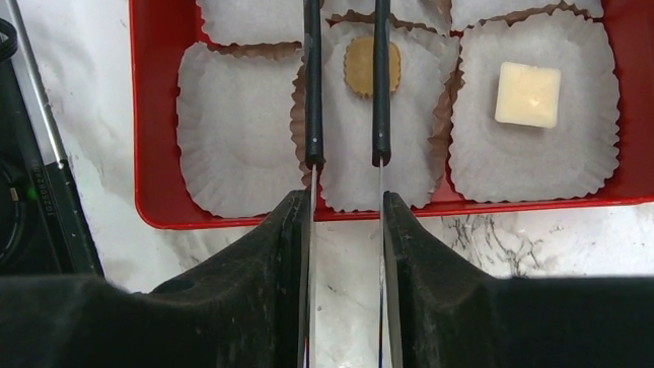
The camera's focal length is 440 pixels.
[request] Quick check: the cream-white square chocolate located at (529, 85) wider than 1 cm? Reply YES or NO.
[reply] YES
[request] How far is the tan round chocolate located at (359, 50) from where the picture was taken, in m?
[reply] 0.203 m
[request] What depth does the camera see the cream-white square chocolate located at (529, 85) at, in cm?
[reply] 19.7 cm
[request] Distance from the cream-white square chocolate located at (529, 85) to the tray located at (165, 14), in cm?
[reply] 16.5 cm
